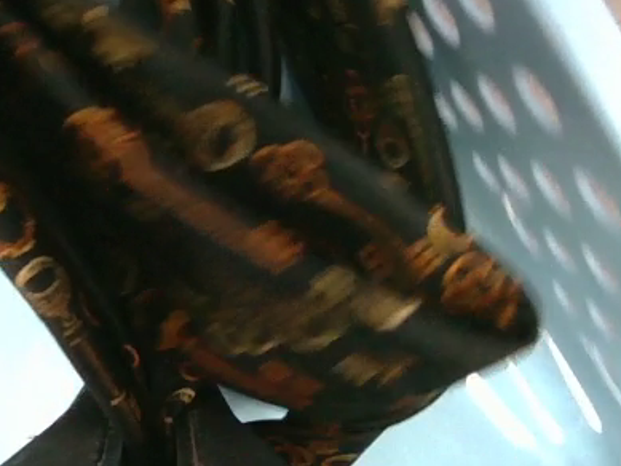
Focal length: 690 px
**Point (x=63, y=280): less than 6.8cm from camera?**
No.

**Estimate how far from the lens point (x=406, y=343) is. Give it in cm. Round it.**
10

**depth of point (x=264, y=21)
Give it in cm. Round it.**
12

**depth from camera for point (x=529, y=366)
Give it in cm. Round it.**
17

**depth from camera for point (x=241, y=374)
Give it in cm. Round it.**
11

